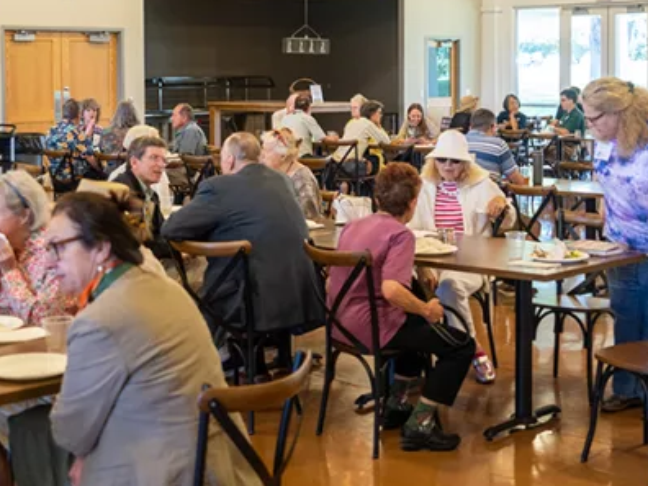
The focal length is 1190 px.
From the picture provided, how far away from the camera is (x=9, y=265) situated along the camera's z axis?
383 centimetres

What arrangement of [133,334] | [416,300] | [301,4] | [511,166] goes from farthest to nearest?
[301,4]
[511,166]
[416,300]
[133,334]

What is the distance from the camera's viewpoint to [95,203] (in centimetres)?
282

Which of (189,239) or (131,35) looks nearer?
(189,239)

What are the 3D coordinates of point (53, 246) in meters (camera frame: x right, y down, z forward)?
(-0.64, 0.01, 2.83)

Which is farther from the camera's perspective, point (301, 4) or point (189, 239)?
point (301, 4)

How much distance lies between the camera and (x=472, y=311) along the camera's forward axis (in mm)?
6703

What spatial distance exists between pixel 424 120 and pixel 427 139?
2.06ft

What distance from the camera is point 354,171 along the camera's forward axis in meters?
10.7

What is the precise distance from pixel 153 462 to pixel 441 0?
16.5 m

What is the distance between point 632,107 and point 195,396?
2.81 metres

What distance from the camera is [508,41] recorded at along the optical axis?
1898 centimetres

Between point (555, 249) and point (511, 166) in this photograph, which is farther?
point (511, 166)

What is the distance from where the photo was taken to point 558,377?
5852 mm

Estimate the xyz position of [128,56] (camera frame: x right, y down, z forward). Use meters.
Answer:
(-2.42, -2.31, 14.51)

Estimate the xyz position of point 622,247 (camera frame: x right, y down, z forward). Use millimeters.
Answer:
(1260, 16, 5040)

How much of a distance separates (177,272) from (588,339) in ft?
6.14

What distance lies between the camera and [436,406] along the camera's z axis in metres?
4.84

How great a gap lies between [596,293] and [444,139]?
1154mm

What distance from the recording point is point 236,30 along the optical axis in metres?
19.4

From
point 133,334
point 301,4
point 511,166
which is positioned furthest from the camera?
point 301,4

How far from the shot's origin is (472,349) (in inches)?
187

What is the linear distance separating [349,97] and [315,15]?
1831 mm
